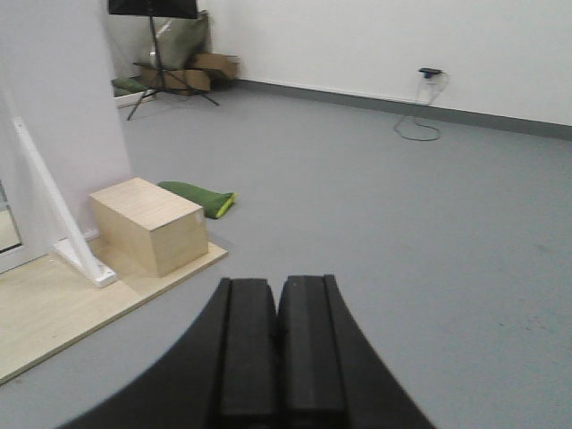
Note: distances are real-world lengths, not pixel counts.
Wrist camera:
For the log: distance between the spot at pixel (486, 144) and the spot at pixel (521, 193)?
Estimated: 0.72 metres.
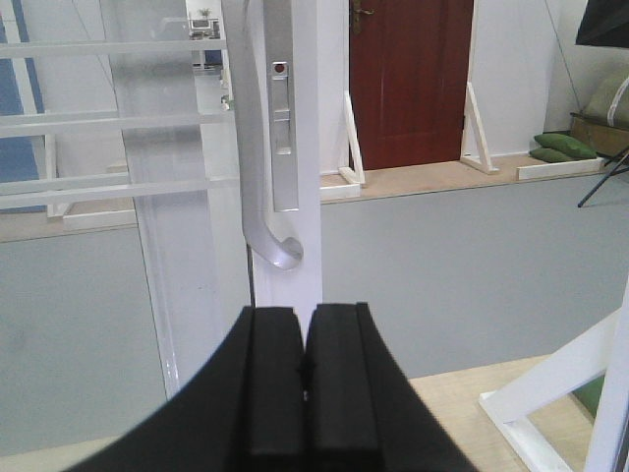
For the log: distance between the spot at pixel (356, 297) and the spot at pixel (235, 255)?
Estimated: 1.42 metres.
